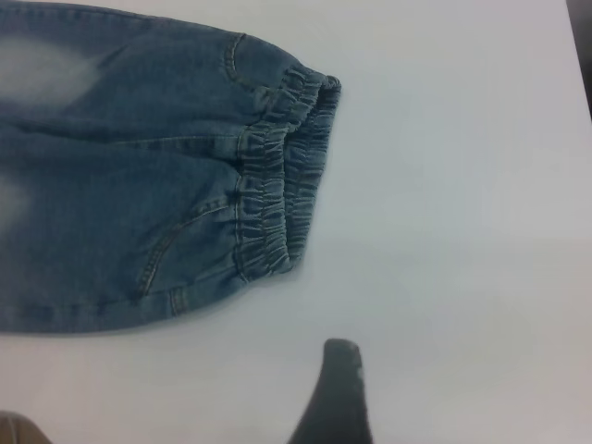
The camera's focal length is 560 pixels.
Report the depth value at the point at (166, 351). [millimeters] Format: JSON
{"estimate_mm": 432}
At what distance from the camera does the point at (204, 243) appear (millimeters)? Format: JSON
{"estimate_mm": 467}
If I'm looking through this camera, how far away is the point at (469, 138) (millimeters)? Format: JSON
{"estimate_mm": 516}
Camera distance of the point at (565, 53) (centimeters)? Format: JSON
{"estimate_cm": 56.5}
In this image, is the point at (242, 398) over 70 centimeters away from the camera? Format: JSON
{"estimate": false}
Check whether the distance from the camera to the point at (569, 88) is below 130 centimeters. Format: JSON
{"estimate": true}
